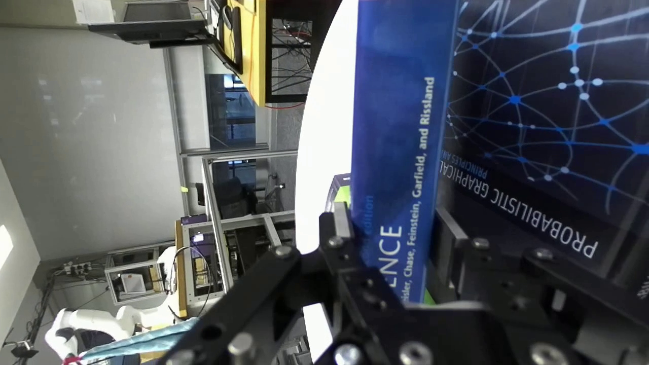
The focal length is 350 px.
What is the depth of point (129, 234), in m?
4.23
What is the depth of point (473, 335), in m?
0.08
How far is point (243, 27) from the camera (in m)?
1.39
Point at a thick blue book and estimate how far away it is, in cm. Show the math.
Position in the image: (401, 126)
Opposite edges: (352, 147), (441, 151)
Span in the image = √((441 - 352)² + (151 - 147)²) = 89 px
Physical span ≈ 3.4 cm
Distance from the camera = focal length · physical span / span in the image = 350 · 3.4 / 89 = 13.4 cm
